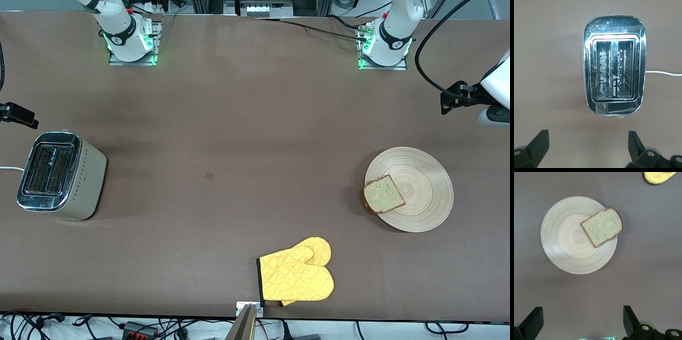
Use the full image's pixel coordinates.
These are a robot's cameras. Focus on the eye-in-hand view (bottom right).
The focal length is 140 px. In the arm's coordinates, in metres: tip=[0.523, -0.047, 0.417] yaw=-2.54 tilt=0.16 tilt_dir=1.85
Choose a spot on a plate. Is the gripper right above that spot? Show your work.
Plate: at (566, 245)
Going straight down, the gripper lands at: (594, 249)
Offset right in the image ≈ -0.116 m
Offset up in the image ≈ 0.015 m
Image right, in the arm's axes = (cos(yaw), sin(yaw)) = (cos(-2.54), sin(-2.54)) = (-0.824, -0.566)
Image up, in the arm's axes = (-sin(yaw), cos(yaw)) = (0.566, -0.824)
Move = offset right · image right + offset up · image up = -0.116 · (-0.824, -0.566) + 0.015 · (0.566, -0.824) = (0.104, 0.053) m
New position = tip + move = (0.523, -0.047) + (0.104, 0.053) = (0.627, 0.006) m
Length of the move = √(0.104² + 0.053²) = 0.117 m
Lined up (within 0.02 m)? 0.117 ≥ 0.02, so no
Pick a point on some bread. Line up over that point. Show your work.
Bread: at (602, 227)
Going straight down, the gripper lands at: (594, 249)
Offset right in the image ≈ 0.032 m
Offset up in the image ≈ 0.089 m
Image right, in the arm's axes = (cos(yaw), sin(yaw)) = (cos(-2.54), sin(-2.54)) = (-0.824, -0.566)
Image up, in the arm's axes = (-sin(yaw), cos(yaw)) = (0.566, -0.824)
Move = offset right · image right + offset up · image up = 0.032 · (-0.824, -0.566) + 0.089 · (0.566, -0.824) = (0.024, -0.091) m
New position = tip + move = (0.523, -0.047) + (0.024, -0.091) = (0.547, -0.138) m
Length of the move = √(0.024² + (-0.091)²) = 0.094 m
Lined up before the move (within 0.02 m)? 0.094 ≥ 0.02, so no
